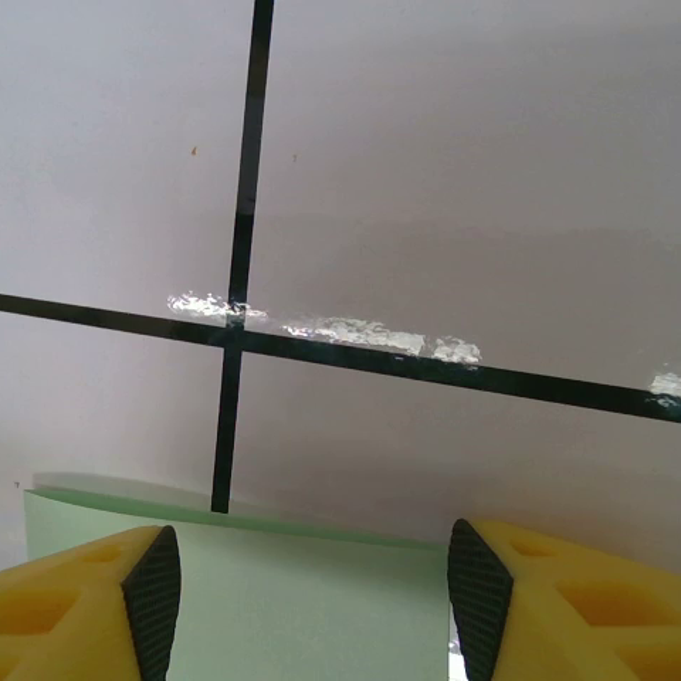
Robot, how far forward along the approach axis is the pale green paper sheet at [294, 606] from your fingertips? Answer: About 0.5 cm.
